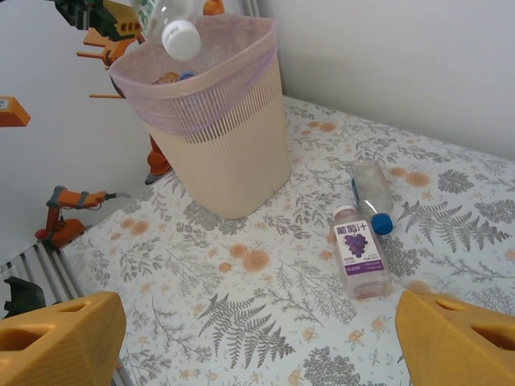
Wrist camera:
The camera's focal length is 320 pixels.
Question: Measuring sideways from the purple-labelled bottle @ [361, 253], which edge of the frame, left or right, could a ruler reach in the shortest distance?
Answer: right

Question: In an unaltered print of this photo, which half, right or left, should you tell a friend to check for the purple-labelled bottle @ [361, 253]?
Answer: right

